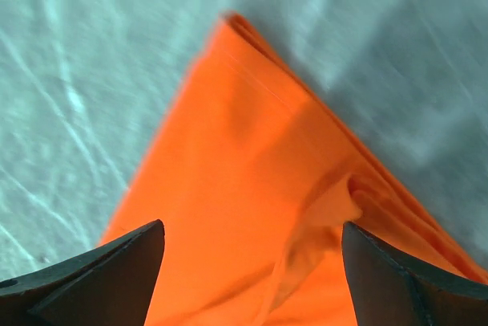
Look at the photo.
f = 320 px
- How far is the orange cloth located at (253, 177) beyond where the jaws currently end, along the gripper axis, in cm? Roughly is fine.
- Close to 4 cm.
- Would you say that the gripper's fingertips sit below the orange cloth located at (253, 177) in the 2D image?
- Yes.
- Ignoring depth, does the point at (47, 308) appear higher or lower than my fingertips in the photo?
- In the photo, the point at (47, 308) appears lower than the fingertips.
